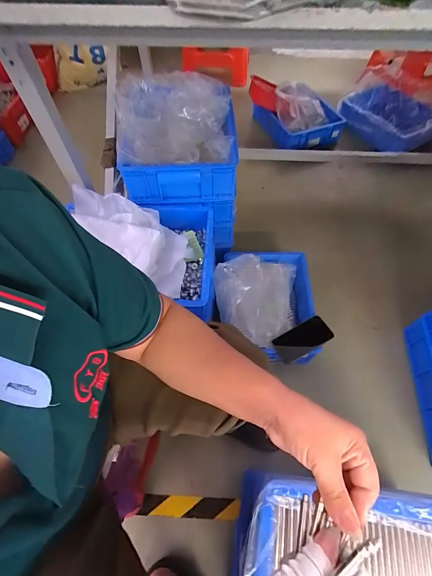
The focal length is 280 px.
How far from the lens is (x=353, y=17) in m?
0.345

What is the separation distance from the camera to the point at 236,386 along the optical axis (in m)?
0.314

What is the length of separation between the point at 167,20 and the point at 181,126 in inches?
17.31

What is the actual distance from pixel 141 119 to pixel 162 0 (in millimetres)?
484

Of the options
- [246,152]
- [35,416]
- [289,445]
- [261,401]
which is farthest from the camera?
[246,152]

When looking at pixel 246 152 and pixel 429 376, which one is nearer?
pixel 429 376

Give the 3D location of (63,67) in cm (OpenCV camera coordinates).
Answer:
(-74.7, -107.5, 138.6)

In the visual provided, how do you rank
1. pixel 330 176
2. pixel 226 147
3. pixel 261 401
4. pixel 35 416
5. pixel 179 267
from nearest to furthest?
pixel 35 416 < pixel 261 401 < pixel 179 267 < pixel 226 147 < pixel 330 176

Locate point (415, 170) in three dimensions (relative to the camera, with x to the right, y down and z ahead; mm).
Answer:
(841, -498, 1199)

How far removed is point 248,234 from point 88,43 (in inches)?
43.03

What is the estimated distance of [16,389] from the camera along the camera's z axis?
0.565ft

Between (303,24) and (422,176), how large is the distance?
1.177 metres

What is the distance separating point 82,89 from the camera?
4.807ft

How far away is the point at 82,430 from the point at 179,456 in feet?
2.080

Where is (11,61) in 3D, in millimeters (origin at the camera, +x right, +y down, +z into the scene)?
(-334, -370, 464)

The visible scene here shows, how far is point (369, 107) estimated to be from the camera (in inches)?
62.62

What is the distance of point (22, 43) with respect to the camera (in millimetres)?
453

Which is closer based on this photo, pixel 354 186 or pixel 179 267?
pixel 179 267

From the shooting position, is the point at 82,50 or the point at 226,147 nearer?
the point at 226,147

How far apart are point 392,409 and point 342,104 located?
1.454m

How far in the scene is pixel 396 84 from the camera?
1.441 metres

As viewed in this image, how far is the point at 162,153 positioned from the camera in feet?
2.434

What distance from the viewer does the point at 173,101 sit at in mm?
806
